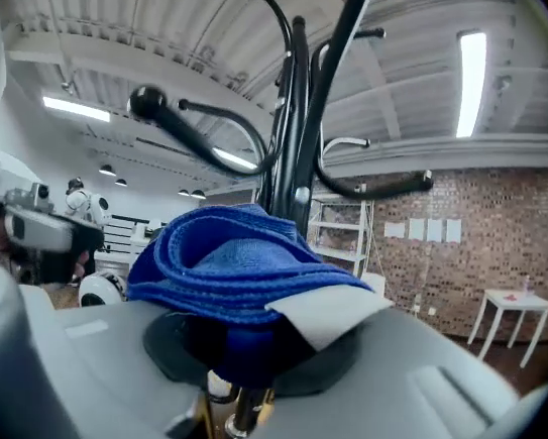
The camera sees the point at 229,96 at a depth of 1.382 m.
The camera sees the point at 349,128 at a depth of 1.850 m.
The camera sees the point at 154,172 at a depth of 4.734 m.
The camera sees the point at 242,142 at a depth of 2.727 m.
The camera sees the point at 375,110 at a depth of 1.384 m.
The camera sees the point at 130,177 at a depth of 4.210 m.
